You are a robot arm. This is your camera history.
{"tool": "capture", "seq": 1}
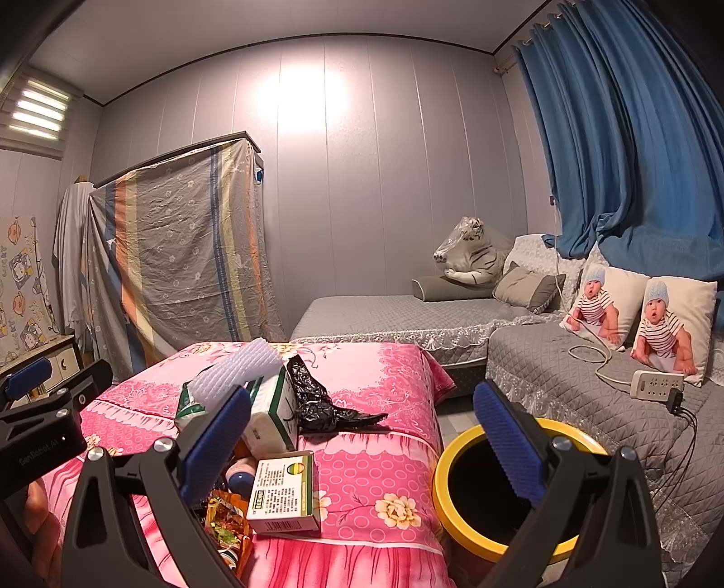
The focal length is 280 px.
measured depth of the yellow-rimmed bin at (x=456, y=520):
23cm
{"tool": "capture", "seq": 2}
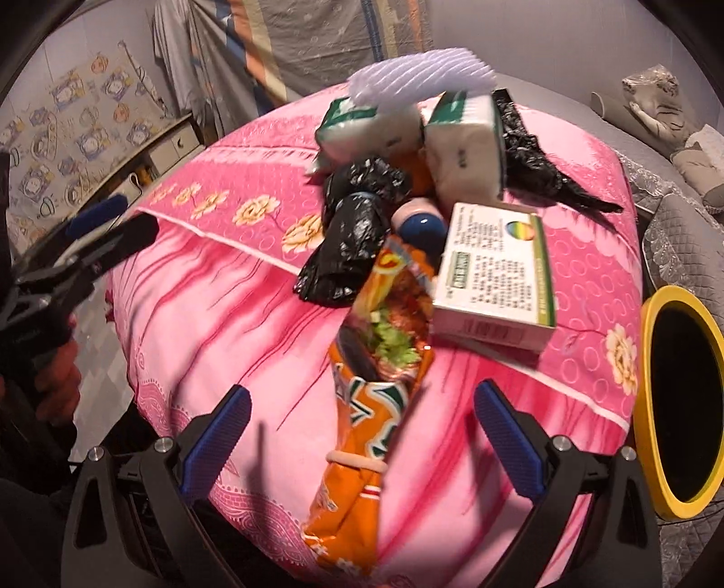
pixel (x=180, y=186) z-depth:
35cm
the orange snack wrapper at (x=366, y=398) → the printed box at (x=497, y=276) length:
9cm
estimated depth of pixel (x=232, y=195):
29cm
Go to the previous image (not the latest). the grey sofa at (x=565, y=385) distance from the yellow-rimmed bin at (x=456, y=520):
70cm
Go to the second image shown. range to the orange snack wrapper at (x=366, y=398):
10cm
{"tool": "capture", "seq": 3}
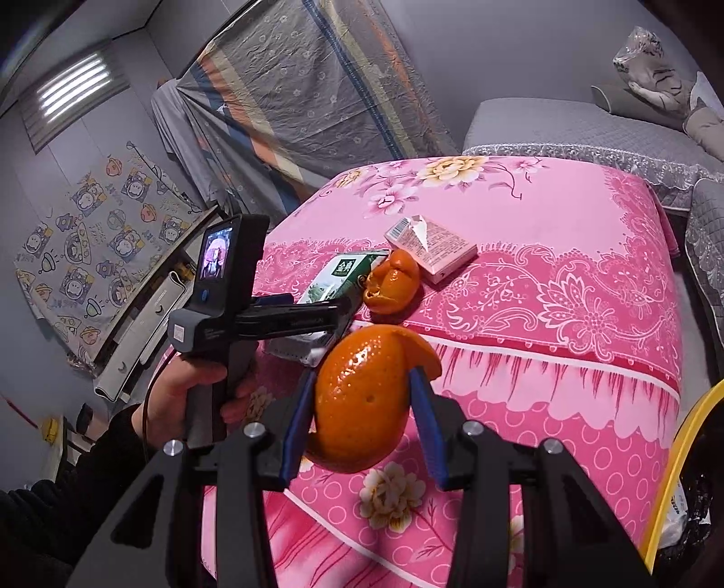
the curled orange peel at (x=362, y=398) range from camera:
11cm
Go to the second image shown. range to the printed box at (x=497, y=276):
14cm
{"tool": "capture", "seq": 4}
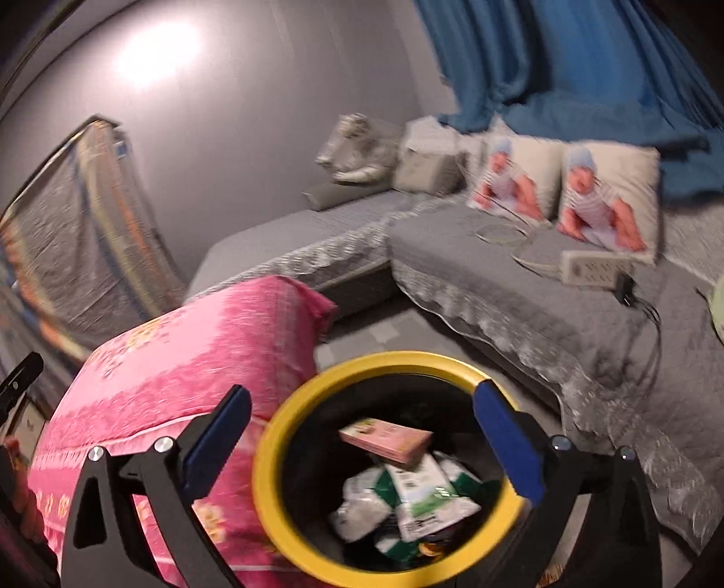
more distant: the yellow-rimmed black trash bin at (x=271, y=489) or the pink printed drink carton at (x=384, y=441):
the pink printed drink carton
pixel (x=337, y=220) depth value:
140cm
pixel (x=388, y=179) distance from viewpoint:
176cm
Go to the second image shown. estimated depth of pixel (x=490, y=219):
16cm
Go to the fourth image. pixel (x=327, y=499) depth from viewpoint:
30cm
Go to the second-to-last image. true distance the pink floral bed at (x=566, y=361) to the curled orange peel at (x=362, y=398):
16cm
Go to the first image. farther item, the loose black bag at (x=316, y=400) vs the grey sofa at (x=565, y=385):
the grey sofa
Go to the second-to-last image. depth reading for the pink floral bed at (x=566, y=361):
16cm
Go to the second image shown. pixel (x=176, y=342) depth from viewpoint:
17cm
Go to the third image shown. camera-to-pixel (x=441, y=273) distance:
27cm
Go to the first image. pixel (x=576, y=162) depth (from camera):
126cm
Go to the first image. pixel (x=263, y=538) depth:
18cm
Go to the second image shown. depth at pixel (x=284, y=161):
32cm
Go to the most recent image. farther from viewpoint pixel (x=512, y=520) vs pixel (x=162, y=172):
pixel (x=162, y=172)
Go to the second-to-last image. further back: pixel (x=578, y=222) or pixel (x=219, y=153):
pixel (x=219, y=153)
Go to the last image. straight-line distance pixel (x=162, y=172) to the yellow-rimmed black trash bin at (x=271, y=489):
208cm
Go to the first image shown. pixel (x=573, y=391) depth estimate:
63cm
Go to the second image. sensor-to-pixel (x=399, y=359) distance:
11cm
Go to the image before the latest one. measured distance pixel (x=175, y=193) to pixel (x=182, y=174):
21cm
